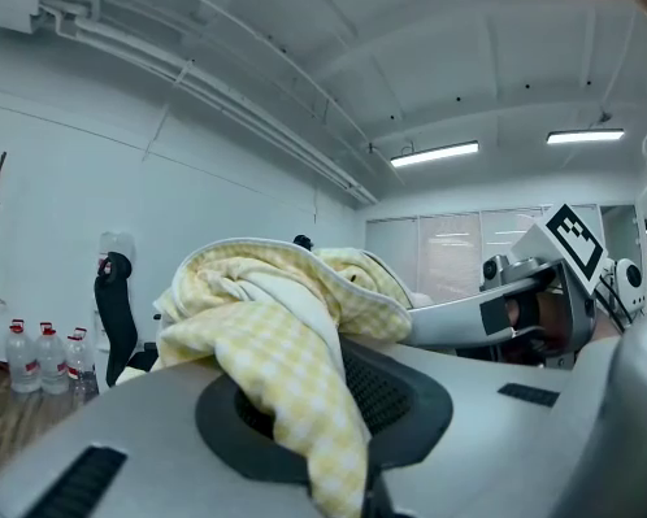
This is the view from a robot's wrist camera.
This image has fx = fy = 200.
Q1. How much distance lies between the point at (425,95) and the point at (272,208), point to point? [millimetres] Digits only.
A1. 2560

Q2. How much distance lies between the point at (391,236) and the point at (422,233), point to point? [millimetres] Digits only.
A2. 556

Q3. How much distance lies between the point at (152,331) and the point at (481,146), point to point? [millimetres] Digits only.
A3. 4936

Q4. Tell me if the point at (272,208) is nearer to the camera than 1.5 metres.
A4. no

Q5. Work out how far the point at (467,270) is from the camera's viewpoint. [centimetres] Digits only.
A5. 268.8

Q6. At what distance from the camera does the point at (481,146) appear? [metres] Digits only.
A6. 2.465

